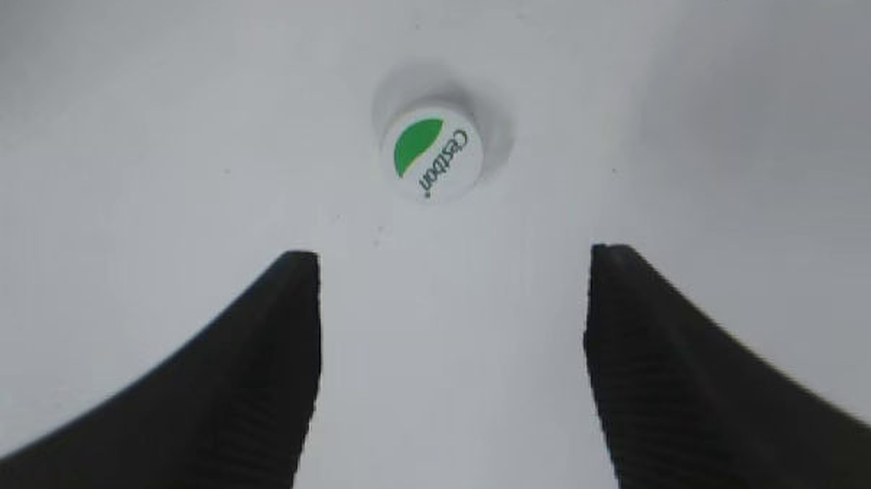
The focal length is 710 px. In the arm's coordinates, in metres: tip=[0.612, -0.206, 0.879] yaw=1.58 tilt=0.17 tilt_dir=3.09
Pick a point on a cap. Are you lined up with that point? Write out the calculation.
Cap: at (431, 156)
Where the gripper would land: (450, 169)
Error right in the image ~ -0.005 m
Error up in the image ~ 0.004 m
Image right, in the arm's axes = (cos(yaw), sin(yaw)) = (cos(1.58), sin(1.58)) = (-0.009, 1.000)
Image up, in the arm's axes = (-sin(yaw), cos(yaw)) = (-1.000, -0.009)
Move = error right * image right + error up * image up = -0.005 * (-0.009, 1.000) + 0.004 * (-1.000, -0.009) = (-0.004, -0.005) m
Goal = tip + move = (0.612, -0.206) + (-0.004, -0.005) = (0.608, -0.211) m
Length of the move = sqrt((-0.004)**2 + (-0.005)**2) = 0.006 m
Lined up (within 0.02 m)? 0.006 < 0.02, so yes
